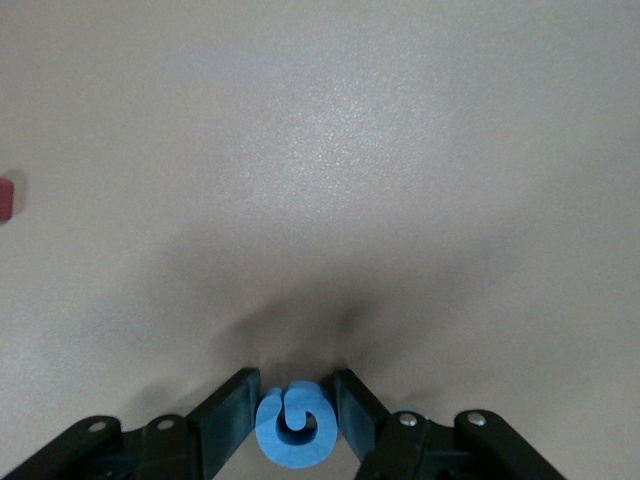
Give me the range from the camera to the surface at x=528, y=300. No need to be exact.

~15 cm

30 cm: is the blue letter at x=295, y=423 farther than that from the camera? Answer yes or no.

No

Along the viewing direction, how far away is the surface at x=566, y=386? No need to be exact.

~15 cm

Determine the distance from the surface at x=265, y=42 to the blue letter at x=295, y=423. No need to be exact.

~14 cm

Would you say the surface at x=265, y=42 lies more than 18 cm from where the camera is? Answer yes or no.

No

